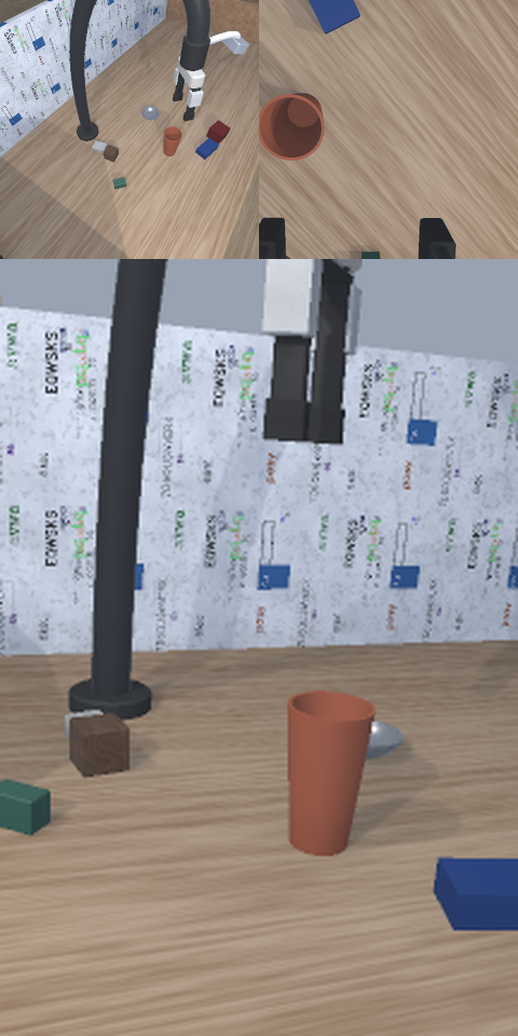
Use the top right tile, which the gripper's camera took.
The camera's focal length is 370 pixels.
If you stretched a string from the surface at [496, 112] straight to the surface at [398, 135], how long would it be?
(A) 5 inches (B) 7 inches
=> A
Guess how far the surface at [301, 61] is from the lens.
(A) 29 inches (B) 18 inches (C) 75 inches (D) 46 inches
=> B
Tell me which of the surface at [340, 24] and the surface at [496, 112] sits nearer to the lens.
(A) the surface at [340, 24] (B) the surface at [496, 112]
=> A
